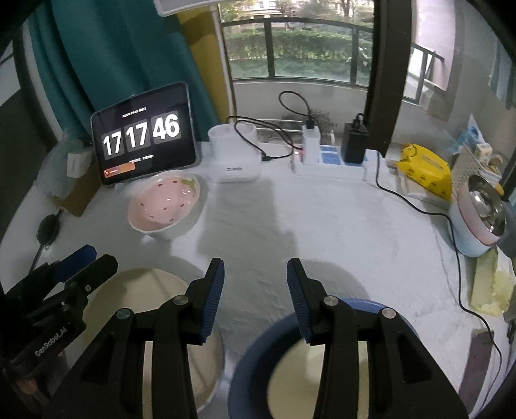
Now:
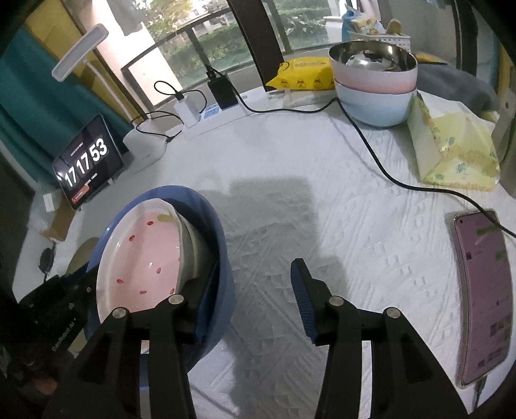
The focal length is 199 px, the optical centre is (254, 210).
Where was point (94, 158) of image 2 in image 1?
[156, 135]
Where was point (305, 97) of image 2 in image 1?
[420, 194]
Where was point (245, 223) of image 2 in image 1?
hidden
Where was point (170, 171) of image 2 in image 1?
[278, 212]
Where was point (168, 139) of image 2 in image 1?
[264, 157]
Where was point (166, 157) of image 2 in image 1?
[266, 185]
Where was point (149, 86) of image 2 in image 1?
hidden
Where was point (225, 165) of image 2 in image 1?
[354, 242]
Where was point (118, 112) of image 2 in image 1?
[211, 93]
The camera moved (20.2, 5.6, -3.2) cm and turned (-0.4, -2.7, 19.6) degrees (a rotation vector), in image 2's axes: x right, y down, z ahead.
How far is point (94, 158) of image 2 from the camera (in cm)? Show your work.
Match in image 1: (156, 135)
Lens distortion: too large to triangulate
Estimated depth ≈ 38.2 cm
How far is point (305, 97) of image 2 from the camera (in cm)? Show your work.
Match in image 1: (420, 194)
Lens distortion: too large to triangulate
Estimated depth ≈ 29.0 cm
